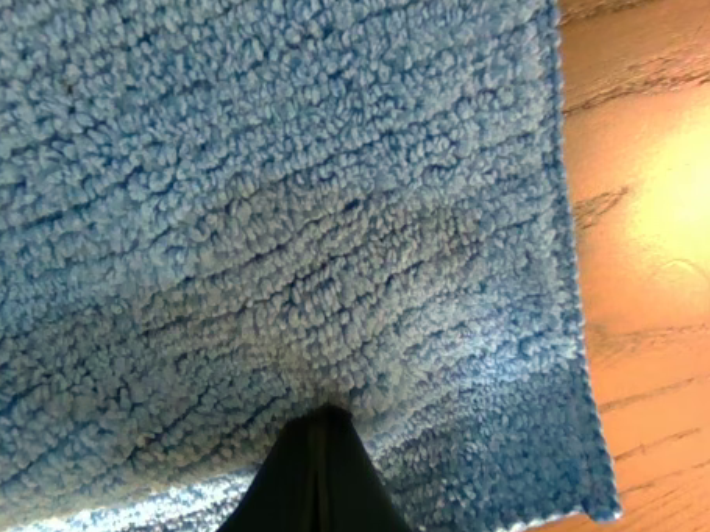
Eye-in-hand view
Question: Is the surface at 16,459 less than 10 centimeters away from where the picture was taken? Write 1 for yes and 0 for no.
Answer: 1

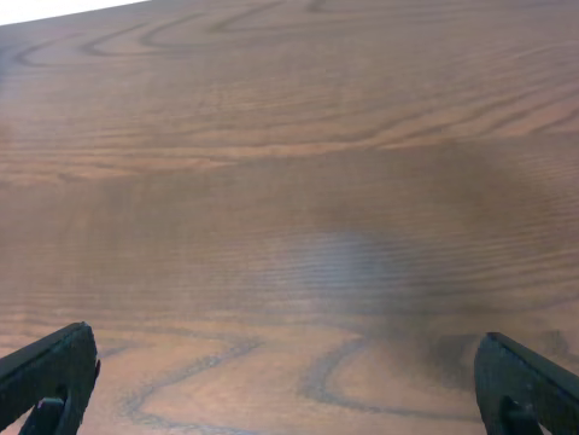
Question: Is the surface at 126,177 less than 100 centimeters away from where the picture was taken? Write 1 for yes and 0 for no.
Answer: 1

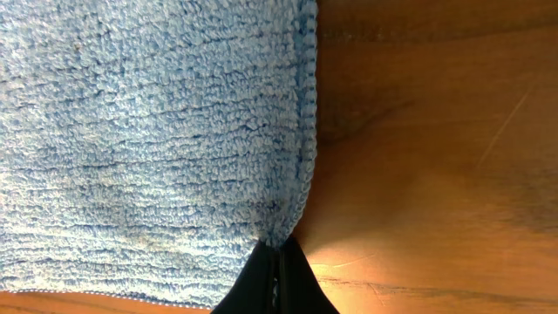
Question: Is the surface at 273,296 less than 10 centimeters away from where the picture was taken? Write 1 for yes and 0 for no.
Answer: 1

